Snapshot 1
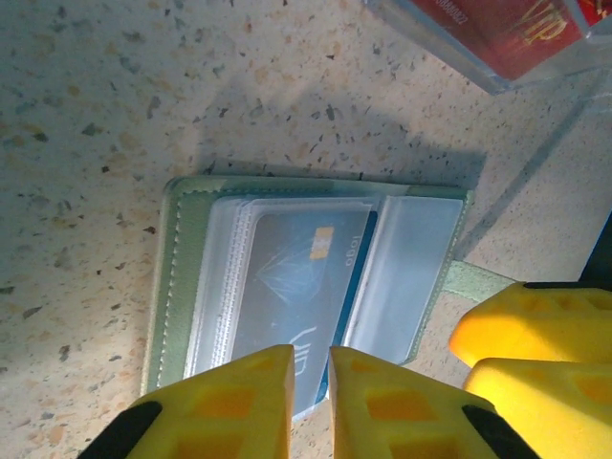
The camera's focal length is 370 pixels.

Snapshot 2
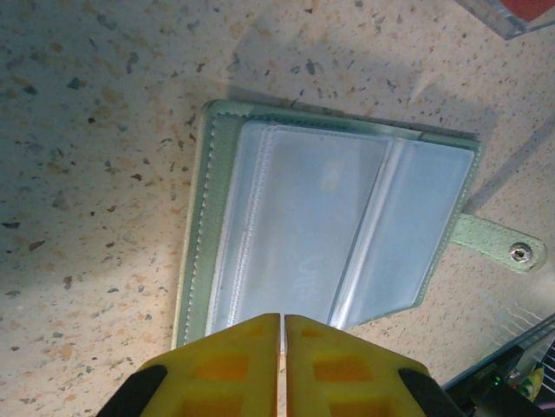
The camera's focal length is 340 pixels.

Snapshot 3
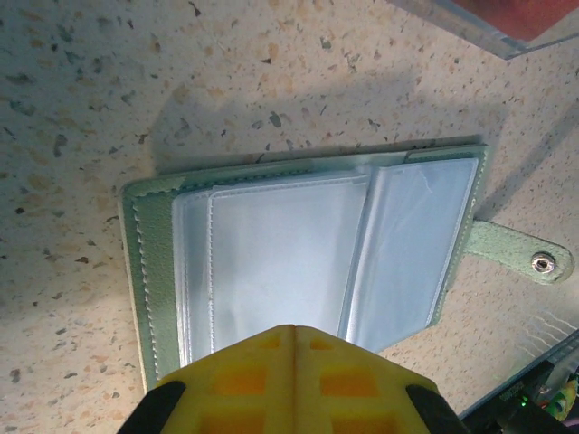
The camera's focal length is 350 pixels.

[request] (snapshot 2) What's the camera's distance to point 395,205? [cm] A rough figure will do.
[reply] 15 cm
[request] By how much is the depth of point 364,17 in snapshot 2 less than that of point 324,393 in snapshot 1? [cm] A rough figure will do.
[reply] 5 cm
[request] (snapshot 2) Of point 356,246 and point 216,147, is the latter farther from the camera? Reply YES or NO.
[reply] NO
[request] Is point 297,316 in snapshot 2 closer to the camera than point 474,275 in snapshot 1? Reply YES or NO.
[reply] YES
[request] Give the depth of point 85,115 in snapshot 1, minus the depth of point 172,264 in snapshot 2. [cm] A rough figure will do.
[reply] -4 cm
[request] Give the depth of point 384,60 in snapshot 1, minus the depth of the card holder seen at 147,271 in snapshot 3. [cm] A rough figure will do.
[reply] 3 cm
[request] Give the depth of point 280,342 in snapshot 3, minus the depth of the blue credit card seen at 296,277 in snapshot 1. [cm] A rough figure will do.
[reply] -4 cm
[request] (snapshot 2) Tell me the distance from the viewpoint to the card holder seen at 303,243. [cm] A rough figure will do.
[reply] 13 cm
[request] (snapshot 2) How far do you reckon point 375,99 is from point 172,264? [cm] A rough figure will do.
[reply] 10 cm
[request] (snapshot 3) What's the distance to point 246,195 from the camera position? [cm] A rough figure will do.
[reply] 10 cm
